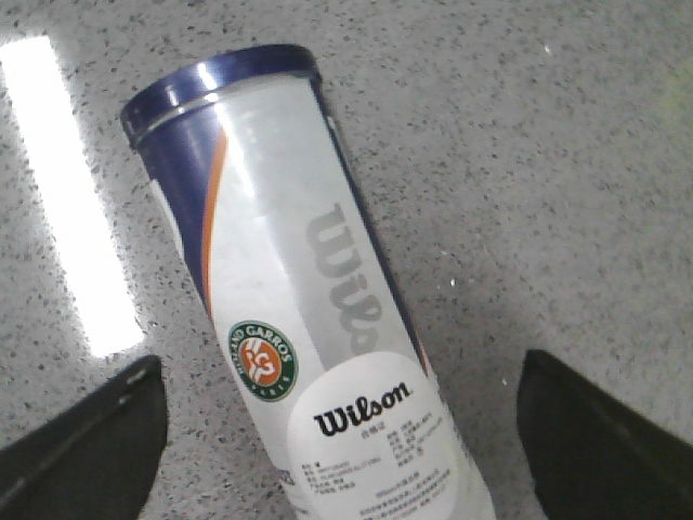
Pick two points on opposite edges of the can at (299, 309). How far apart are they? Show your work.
Physical size ~ 6.6 cm
Edges: (220, 341), (389, 273)
Apparent size = sqrt((389 - 220)**2 + (341 - 273)**2) = 182 px
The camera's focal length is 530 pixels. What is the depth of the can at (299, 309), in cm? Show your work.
Distance = focal length * physical size / apparent size = 530 * 6.6 / 182 = 19.2 cm
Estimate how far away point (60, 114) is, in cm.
23.0
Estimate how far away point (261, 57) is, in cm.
17.5
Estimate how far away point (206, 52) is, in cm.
24.4
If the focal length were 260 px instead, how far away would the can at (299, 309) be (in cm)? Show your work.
Distance = focal length * physical size / apparent size = 260 * 6.6 / 182 = 9.4 cm
